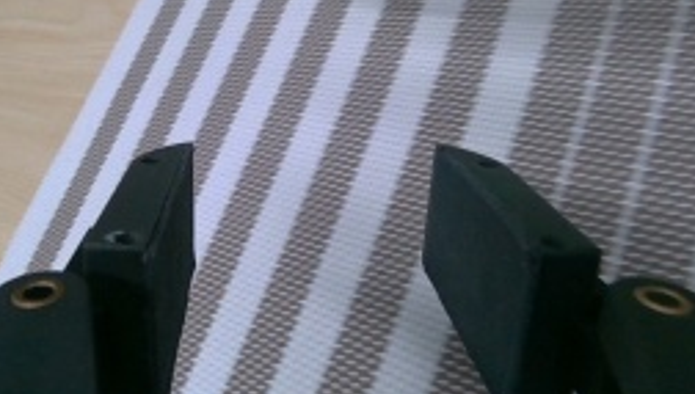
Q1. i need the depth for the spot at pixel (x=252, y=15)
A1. Roughly 19.1 cm.

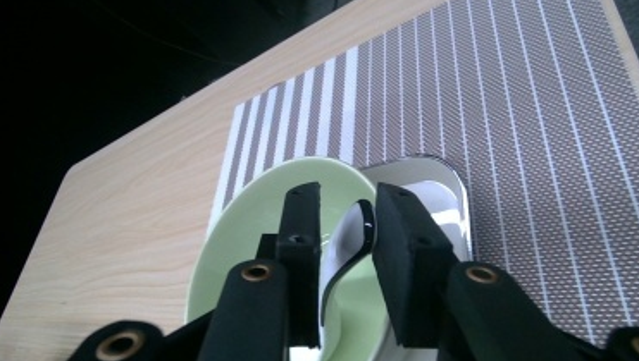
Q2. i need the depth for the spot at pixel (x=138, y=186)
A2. Roughly 46.8 cm.

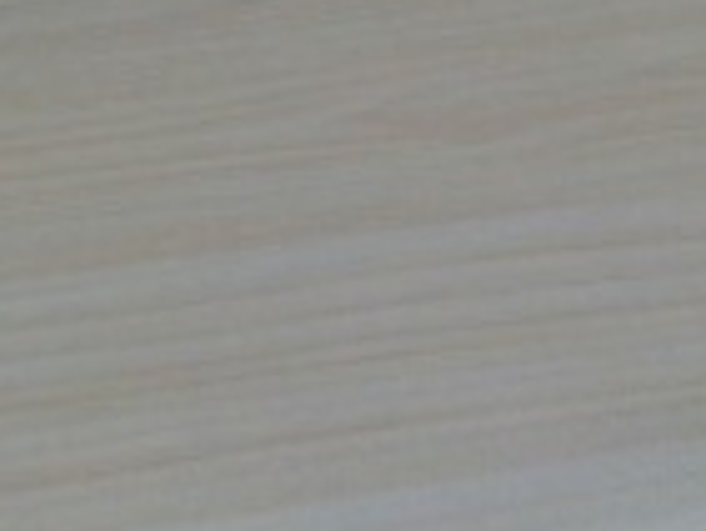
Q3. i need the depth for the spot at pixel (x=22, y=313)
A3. Roughly 19.7 cm.

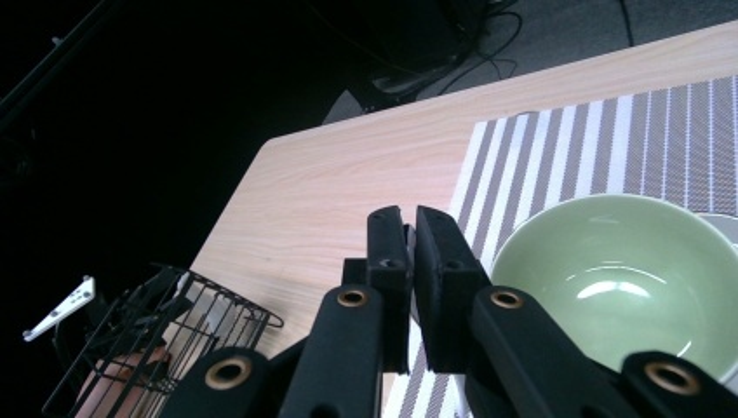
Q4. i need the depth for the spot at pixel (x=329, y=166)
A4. Roughly 58.1 cm.

